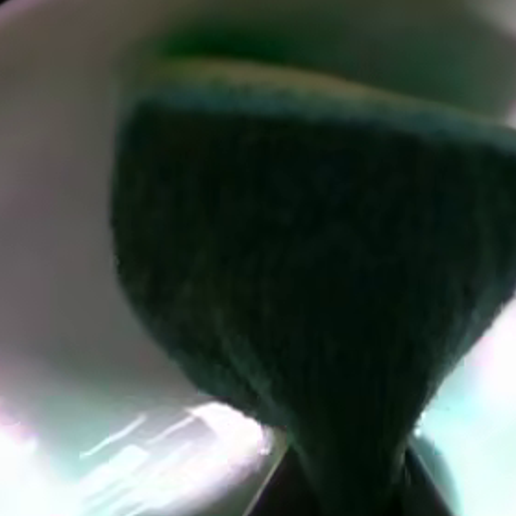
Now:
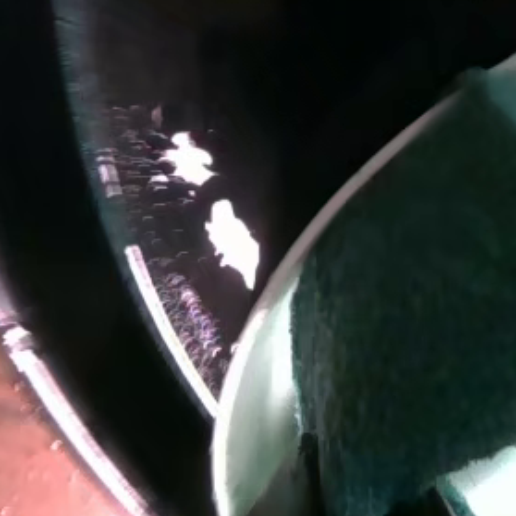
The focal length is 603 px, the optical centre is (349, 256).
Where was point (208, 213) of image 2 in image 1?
out of view
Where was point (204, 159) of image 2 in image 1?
out of view
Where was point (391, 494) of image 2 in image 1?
on the gripper
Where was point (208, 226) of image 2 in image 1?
out of view
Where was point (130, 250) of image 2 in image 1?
out of view
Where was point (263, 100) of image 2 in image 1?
out of view
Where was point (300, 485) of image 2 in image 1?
on the gripper
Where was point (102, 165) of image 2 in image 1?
out of view
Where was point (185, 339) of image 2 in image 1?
out of view
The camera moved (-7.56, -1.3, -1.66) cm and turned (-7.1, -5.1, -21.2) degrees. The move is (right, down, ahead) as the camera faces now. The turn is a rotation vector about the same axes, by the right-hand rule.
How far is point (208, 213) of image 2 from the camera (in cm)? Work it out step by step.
Same point in image 1: out of view, so can't triangulate
Depth ≈ 11.4 cm
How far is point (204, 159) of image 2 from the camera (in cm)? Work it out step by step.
Same point in image 1: out of view, so can't triangulate
Depth ≈ 10.9 cm
